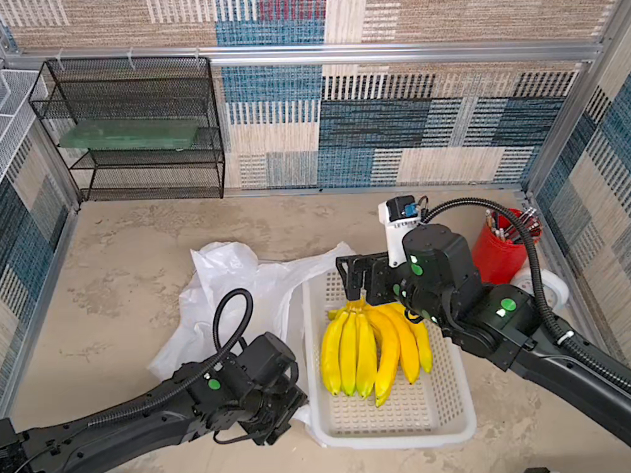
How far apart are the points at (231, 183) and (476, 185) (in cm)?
64.6
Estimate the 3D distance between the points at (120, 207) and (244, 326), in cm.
71.4
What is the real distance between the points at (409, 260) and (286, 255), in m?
0.576
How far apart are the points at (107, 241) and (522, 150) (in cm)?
104.3
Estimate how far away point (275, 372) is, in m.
0.641
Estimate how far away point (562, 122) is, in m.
1.085
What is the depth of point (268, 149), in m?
1.177
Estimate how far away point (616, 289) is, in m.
0.975
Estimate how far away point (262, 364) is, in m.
0.619
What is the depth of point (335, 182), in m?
1.265
